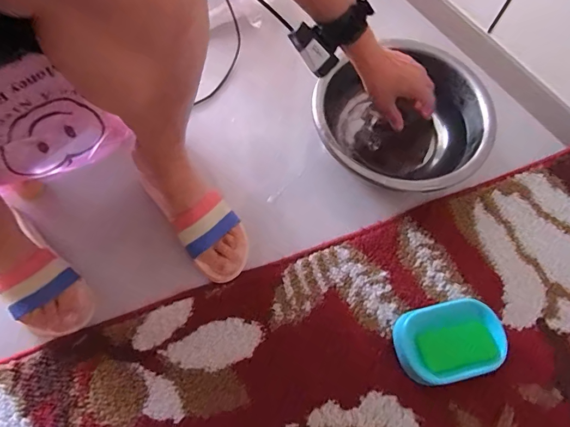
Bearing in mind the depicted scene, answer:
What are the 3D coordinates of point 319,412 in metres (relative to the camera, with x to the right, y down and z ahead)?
(0.047, 0.273, 0.516)

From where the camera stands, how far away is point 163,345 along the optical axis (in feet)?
1.78

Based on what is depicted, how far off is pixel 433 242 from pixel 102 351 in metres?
0.53

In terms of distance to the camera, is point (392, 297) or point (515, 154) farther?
point (515, 154)

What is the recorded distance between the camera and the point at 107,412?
0.51 m

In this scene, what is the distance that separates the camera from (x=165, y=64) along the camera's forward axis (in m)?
0.26

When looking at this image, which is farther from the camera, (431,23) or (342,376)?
(431,23)

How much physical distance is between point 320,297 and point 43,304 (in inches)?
15.86

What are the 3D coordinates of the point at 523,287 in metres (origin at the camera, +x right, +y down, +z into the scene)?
(0.375, 0.116, 0.592)

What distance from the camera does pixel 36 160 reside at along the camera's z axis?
1.769 feet

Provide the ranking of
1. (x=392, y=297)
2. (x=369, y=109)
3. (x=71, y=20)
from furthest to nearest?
(x=369, y=109) > (x=392, y=297) > (x=71, y=20)

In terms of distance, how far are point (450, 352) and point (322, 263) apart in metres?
0.22

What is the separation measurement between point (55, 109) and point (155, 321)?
32.8 cm

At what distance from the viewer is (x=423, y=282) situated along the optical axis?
58.7 cm

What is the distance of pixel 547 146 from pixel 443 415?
528 mm

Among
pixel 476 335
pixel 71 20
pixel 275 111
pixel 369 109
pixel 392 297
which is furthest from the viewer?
pixel 275 111

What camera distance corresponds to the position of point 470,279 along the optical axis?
59.5 cm

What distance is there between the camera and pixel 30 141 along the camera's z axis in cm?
51.8

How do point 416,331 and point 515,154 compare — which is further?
point 515,154

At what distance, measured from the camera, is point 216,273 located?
57.5 cm

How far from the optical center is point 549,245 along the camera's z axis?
615 millimetres

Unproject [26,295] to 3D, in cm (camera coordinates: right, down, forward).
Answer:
(-36.6, 11.6, 53.4)

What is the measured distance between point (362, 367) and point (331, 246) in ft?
0.60
